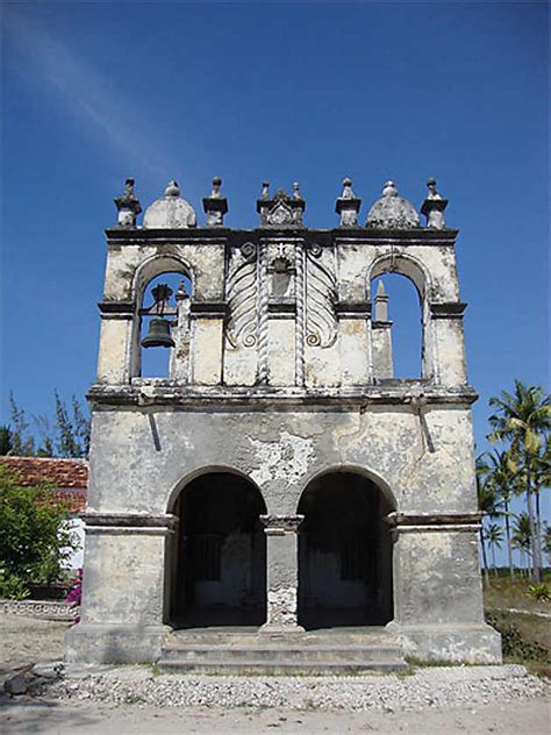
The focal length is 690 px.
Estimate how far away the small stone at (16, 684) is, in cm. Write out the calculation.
Opposite edges: (2, 684), (28, 684)
Physical span ≈ 29.3 cm
Apparent span = 28 - 2 = 26 px
Depth = focal length × physical span / apparent span = 690 × 29.3 / 26 = 777.6 cm
